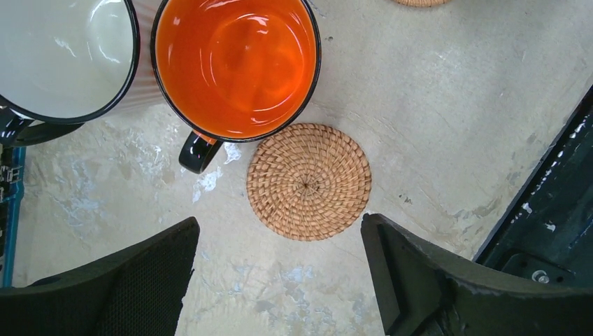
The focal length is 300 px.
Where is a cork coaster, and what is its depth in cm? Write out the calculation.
Position in the image: (310, 169)
Endpoints: (247, 182), (370, 182)
Size in pixels = 370 − 247 = 123 px
Physical size ≈ 10.6 cm
Distance from the camera = focal length × physical size ÷ size in pixels = 300 × 10.6 ÷ 123 = 25.9 cm
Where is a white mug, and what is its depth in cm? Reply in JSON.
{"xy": [54, 77], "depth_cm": 15.5}
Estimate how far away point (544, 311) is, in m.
0.047
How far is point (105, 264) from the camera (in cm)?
8.6
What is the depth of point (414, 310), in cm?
9.0
